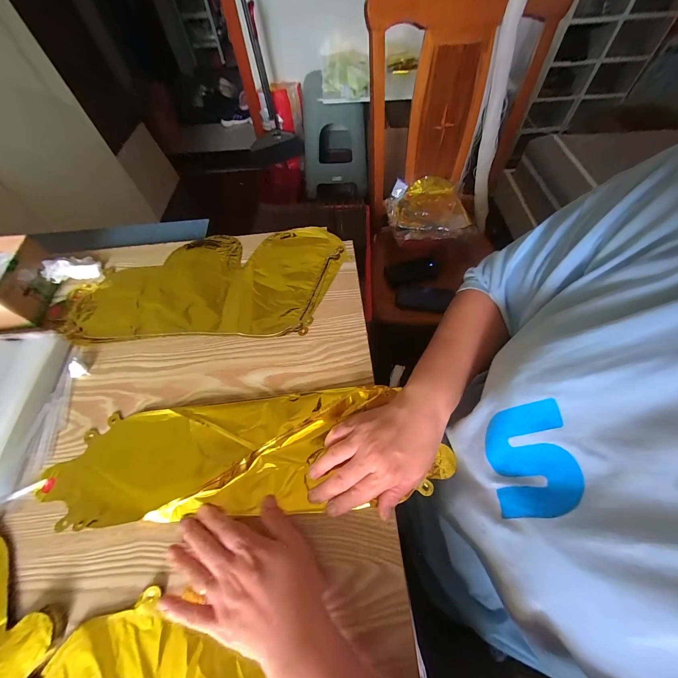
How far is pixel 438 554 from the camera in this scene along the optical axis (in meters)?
0.356

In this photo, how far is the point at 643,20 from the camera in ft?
5.347

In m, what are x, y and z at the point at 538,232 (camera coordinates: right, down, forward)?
(0.201, -0.107, 0.291)

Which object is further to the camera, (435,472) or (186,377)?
(186,377)

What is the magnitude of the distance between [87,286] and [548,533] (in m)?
0.660

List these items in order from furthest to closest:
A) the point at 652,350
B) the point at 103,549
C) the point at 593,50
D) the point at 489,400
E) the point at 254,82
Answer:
the point at 593,50 → the point at 254,82 → the point at 103,549 → the point at 489,400 → the point at 652,350

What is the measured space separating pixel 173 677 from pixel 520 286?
47.9 centimetres

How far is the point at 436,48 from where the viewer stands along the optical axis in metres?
0.788

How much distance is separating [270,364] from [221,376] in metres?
0.067

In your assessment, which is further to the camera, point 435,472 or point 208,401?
point 208,401

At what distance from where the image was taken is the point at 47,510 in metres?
0.317

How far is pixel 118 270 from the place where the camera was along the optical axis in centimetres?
49.6

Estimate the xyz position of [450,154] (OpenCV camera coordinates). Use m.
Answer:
(0.369, -0.612, 0.957)

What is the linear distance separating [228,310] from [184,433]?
18.5cm

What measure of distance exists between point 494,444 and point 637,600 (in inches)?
4.09

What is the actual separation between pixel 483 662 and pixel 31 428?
25.38 inches

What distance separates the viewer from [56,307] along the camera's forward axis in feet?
1.523

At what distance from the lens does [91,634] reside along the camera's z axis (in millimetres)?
260

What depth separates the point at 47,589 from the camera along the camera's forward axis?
0.936 ft

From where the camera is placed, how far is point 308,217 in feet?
3.175

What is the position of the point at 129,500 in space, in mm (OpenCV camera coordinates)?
(-230, 178, 317)

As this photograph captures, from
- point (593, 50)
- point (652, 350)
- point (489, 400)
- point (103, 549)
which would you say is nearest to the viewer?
point (652, 350)

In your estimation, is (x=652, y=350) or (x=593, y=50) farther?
(x=593, y=50)
